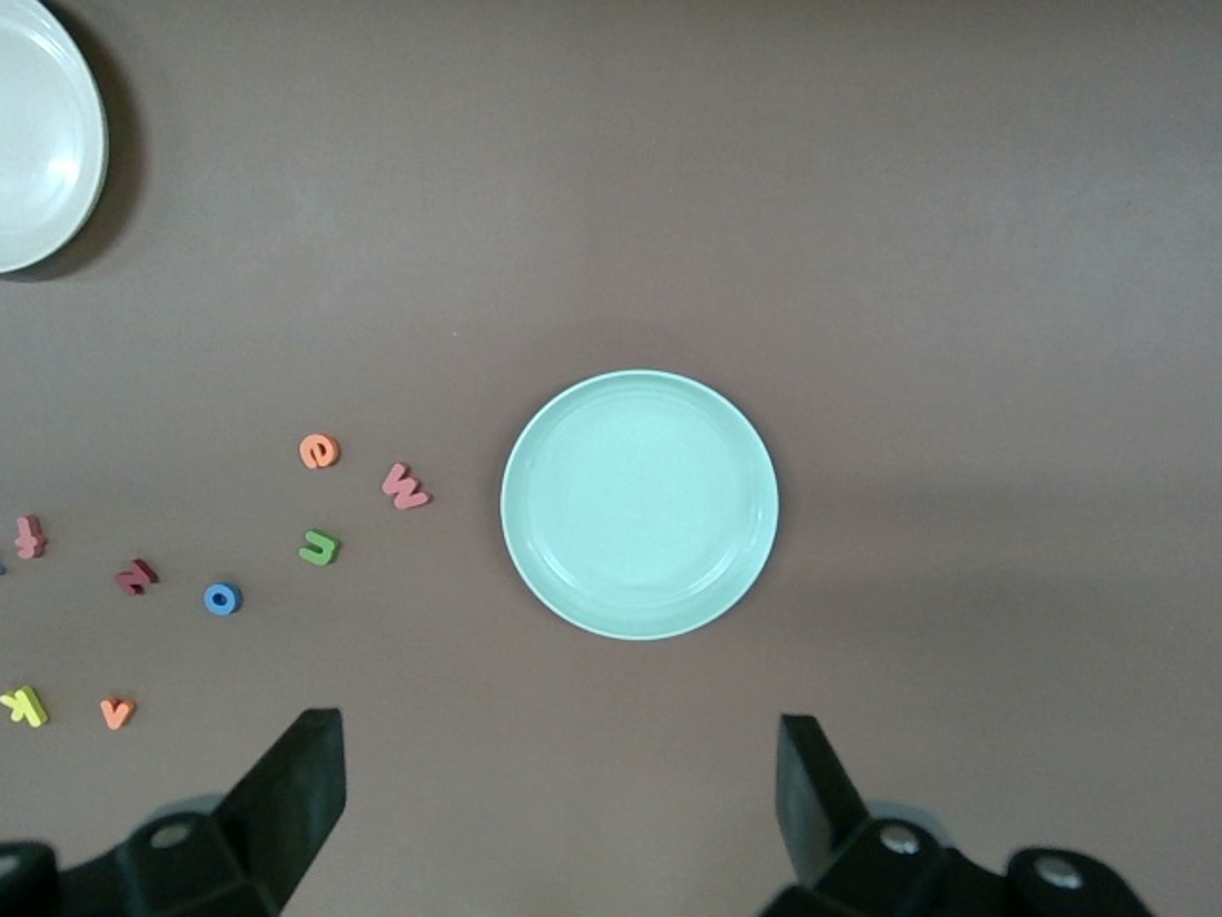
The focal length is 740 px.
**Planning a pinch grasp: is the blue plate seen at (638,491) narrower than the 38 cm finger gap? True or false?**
true

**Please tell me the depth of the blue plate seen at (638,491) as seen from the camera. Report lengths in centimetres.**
55

